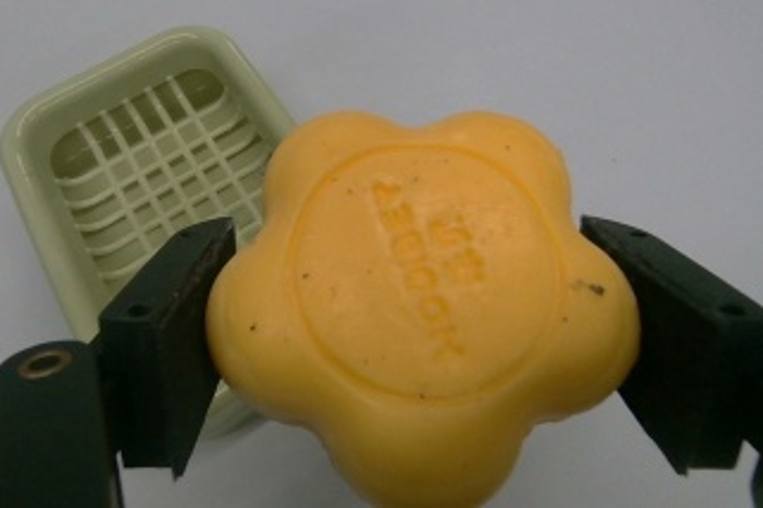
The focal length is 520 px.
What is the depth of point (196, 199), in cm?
17.2
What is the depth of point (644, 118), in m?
0.198
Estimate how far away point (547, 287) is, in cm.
6.3
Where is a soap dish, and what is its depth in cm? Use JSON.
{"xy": [137, 146], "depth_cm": 18.1}
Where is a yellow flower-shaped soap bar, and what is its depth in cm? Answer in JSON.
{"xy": [423, 313], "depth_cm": 6.2}
